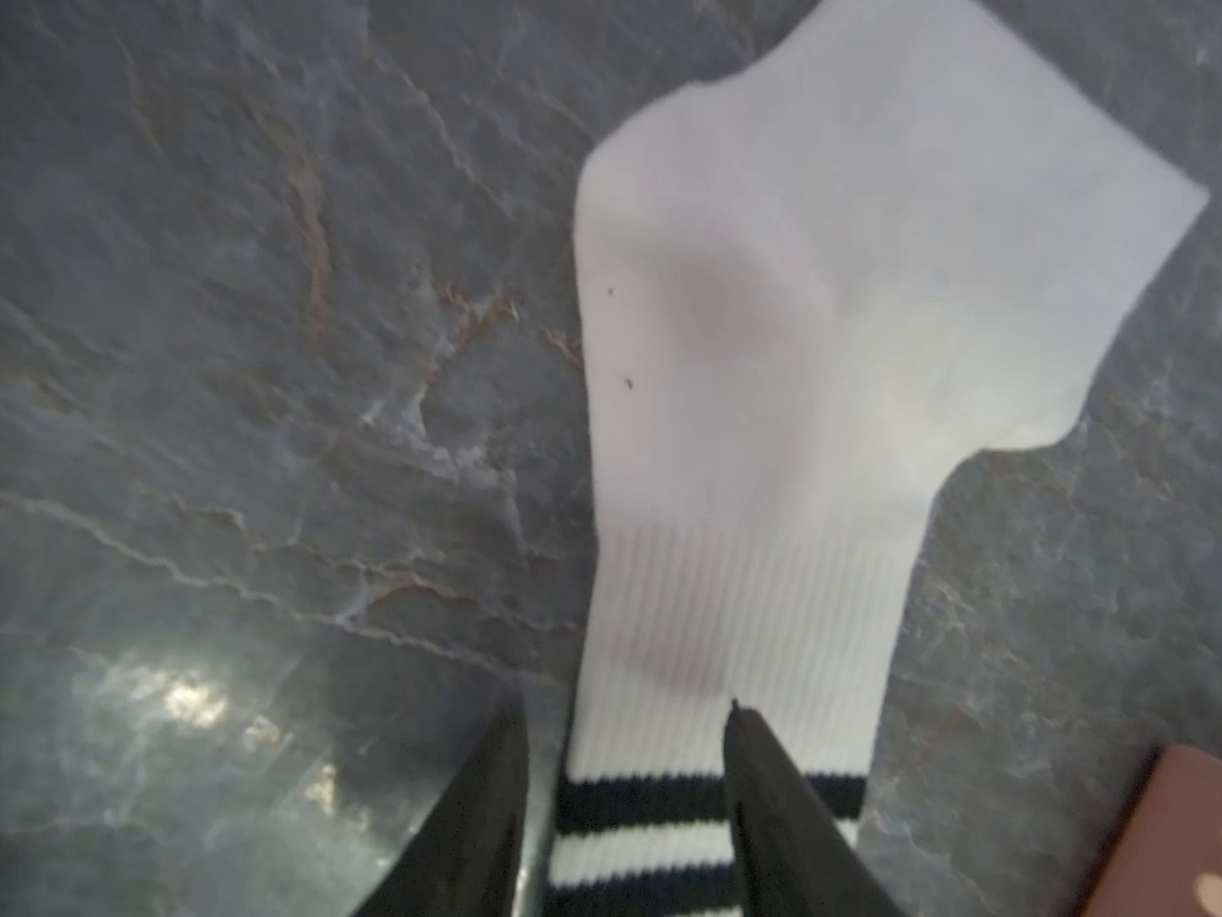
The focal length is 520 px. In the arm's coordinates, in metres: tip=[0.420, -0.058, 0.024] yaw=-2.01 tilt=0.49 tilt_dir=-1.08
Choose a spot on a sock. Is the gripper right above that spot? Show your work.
Sock: at (875, 234)
Spot straight below the gripper: (603, 720)
Gap right in the picture ≈ 0.056 m
Gap up in the picture ≈ 0.090 m
Picture right, in the arm's axes = (cos(yaw), sin(yaw)) = (cos(-2.01), sin(-2.01)) = (-0.425, -0.905)
Picture up, in the arm's axes = (-sin(yaw), cos(yaw)) = (0.905, -0.425)
Move = gap right * picture right + gap up * picture up = 0.056 * (-0.425, -0.905) + 0.090 * (0.905, -0.425) = (0.058, -0.089) m
Goal = tip + move = (0.420, -0.058) + (0.058, -0.089) = (0.478, -0.147) m
Length of the move = sqrt(0.058^2 + (-0.089)^2) = 0.106 m
Lined up (within 0.02 m)? 0.106 >= 0.02, so no
